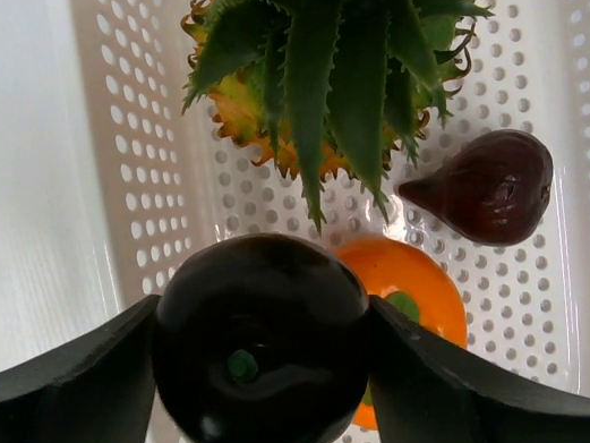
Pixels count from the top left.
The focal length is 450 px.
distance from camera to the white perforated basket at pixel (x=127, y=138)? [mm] 177 mm
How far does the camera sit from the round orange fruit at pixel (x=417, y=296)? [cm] 18.5 cm
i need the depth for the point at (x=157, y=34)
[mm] 209 mm
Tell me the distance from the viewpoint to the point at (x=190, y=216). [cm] 22.6 cm
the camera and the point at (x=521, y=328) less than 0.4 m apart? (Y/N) Y
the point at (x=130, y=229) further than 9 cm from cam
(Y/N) Y
